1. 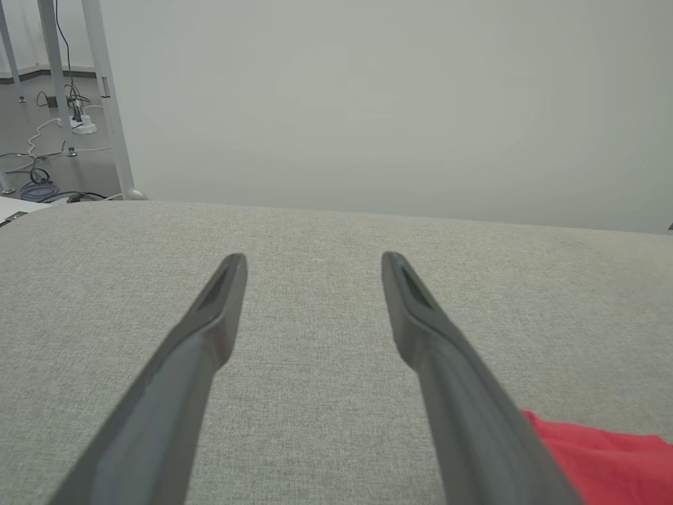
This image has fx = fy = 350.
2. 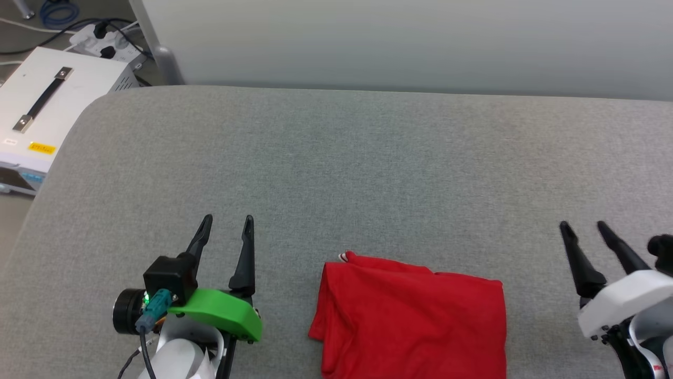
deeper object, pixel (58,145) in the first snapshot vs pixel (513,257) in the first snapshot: Pixel (58,145) in the first snapshot
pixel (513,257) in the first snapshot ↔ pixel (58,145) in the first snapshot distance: 1789 mm
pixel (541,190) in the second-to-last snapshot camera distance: 696 mm
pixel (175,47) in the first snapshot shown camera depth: 505 mm
